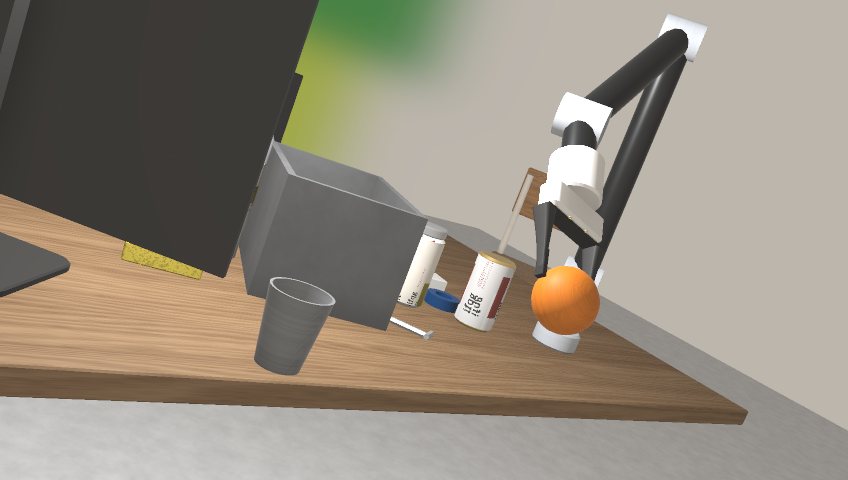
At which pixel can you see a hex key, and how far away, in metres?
(412, 328), 1.146 metres

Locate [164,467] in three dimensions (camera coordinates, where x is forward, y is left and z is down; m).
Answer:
(1.758, 0.578, 0.507)

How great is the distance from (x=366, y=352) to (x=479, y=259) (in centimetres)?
35.2

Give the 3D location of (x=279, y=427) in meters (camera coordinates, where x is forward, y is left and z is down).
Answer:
(2.142, 0.392, 0.509)

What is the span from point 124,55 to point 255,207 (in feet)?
1.497

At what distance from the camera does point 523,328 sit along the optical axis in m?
1.428

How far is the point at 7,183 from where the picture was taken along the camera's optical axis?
801 millimetres

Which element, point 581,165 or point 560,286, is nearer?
point 560,286

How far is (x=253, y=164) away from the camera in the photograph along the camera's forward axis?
0.784 meters

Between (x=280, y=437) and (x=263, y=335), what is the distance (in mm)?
1350

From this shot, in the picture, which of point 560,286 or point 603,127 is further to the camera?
point 603,127

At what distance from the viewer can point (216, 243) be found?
79.8 centimetres

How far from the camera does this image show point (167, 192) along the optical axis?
2.602ft

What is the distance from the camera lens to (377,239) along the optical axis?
3.507ft

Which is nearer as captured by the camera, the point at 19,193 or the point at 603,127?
the point at 19,193

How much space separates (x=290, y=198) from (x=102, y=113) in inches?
11.36

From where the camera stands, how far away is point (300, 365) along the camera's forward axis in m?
0.841

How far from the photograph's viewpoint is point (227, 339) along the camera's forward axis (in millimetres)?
868
